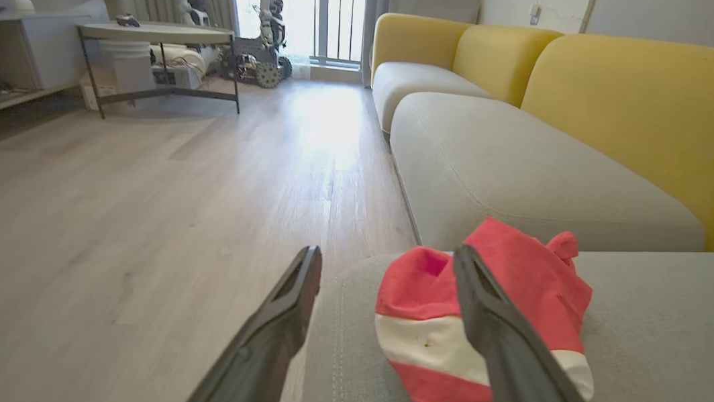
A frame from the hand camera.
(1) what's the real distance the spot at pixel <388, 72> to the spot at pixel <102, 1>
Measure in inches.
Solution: Roughly 87 inches in a straight line.
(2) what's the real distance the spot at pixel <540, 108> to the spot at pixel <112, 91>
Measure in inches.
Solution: Roughly 90 inches in a straight line.
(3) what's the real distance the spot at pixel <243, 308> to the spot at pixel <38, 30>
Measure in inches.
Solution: Roughly 75 inches in a straight line.
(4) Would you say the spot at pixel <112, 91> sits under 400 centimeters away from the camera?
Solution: yes
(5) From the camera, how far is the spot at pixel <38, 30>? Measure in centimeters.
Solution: About 167 centimeters.
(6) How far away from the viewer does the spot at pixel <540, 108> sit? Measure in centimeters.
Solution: Roughly 138 centimeters.
